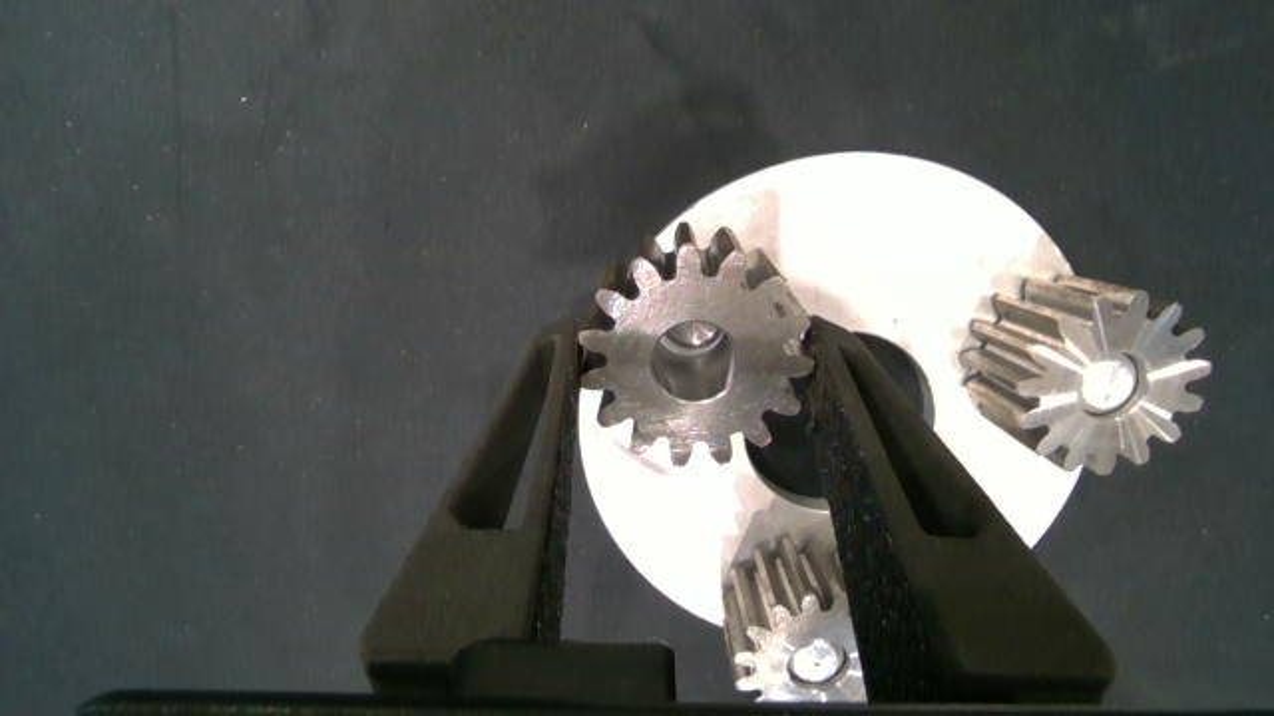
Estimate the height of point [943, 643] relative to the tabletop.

11.1 centimetres

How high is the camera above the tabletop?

16.6 centimetres

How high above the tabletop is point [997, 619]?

10.9 centimetres

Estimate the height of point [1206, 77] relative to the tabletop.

0.0 centimetres

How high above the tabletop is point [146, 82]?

0.0 centimetres

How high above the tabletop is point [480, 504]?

9.1 centimetres

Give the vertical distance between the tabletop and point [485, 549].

10.1 centimetres

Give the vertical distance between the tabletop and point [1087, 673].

11.5 centimetres

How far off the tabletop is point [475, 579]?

10.4 centimetres

